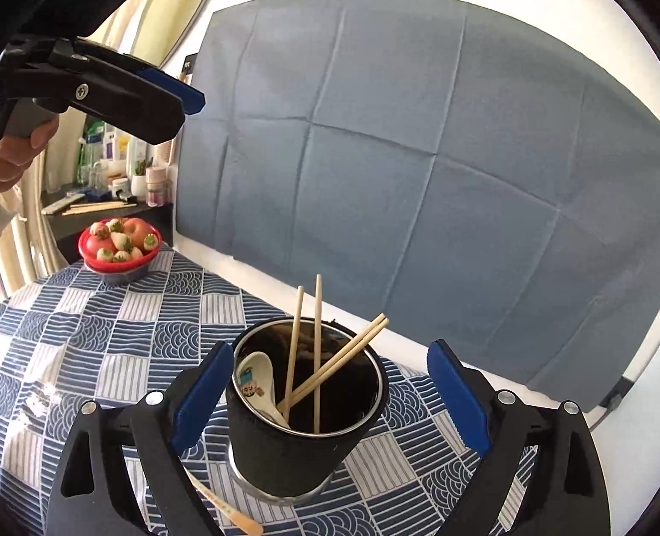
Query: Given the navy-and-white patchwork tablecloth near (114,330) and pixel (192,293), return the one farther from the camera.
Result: pixel (192,293)
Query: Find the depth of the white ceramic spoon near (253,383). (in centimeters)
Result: approximately 16.4 centimeters
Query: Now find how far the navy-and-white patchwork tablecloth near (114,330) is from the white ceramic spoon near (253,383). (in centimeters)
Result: approximately 30.1 centimeters
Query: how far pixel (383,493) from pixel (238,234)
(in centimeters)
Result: approximately 52.1 centimeters
